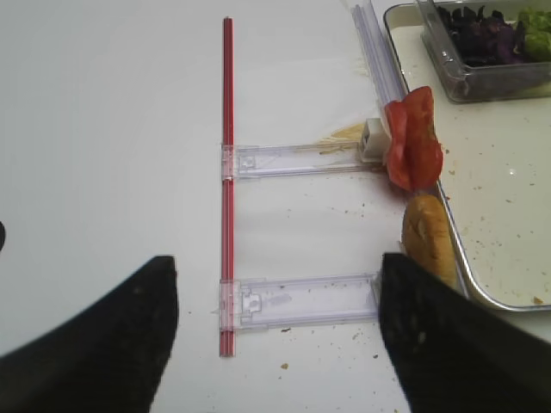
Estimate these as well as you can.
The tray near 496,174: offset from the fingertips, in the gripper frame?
205 mm right, 62 mm down and 265 mm forward
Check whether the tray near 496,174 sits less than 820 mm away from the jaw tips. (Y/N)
Y
